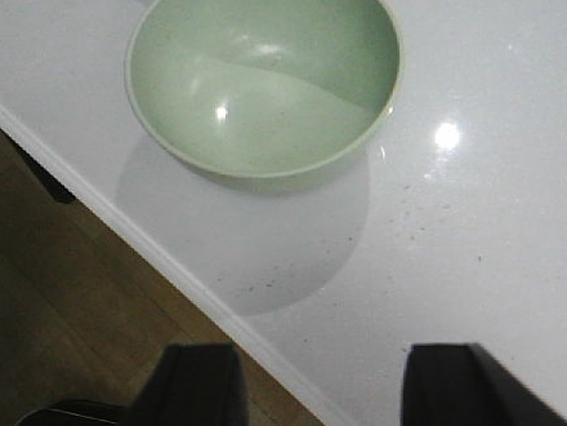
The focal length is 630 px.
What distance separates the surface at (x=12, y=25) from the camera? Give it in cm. 40 centimeters
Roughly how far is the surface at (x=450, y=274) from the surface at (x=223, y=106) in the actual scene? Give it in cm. 15 centimeters
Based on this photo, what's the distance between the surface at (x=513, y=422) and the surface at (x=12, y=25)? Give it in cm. 40 centimeters
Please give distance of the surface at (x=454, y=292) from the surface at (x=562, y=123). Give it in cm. 12 centimeters
